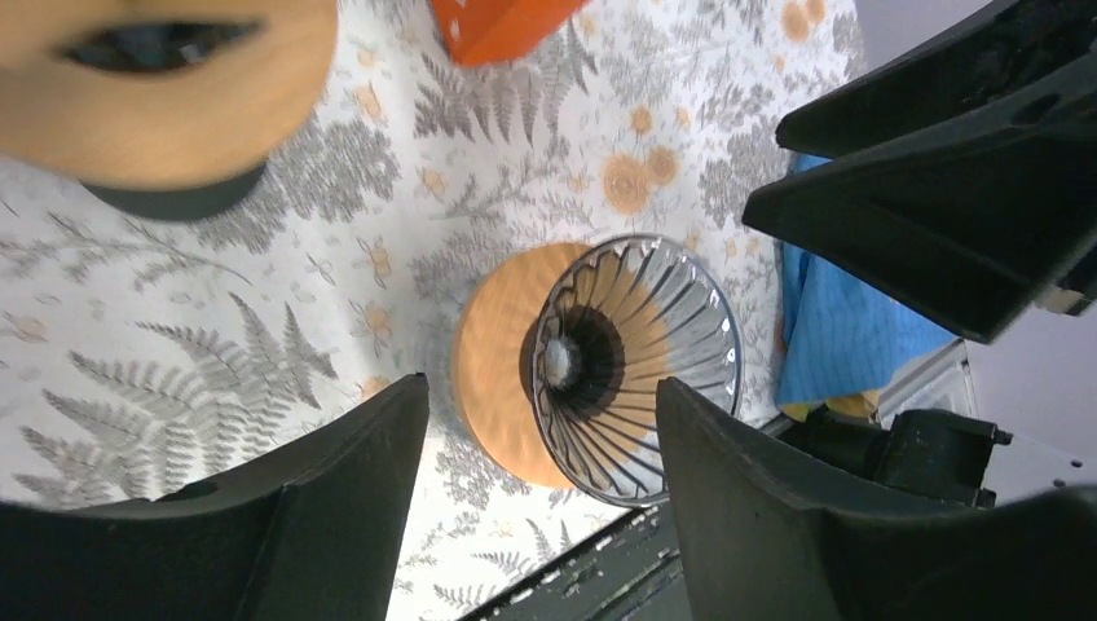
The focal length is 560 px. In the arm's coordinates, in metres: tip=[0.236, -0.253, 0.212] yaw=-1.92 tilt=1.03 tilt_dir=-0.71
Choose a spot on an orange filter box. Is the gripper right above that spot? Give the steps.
Orange filter box: pixel (493, 29)
Going straight down, the gripper lands at: (369, 367)
Error right in the picture ≈ 0.051 m
Error up in the picture ≈ 0.193 m
Picture right, in the arm's axes = (cos(yaw), sin(yaw)) = (cos(-1.92), sin(-1.92)) = (-0.342, -0.940)
Picture up, in the arm's axes = (-sin(yaw), cos(yaw)) = (0.940, -0.342)
Move = error right × picture right + error up × picture up = 0.051 × (-0.342, -0.940) + 0.193 × (0.940, -0.342) = (0.164, -0.114) m
New position = tip + move = (0.236, -0.253) + (0.164, -0.114) = (0.400, -0.367) m
Length of the move = √(0.164² + (-0.114)²) = 0.200 m
Lined up (within 0.02 m)? 0.200 ≥ 0.02, so no
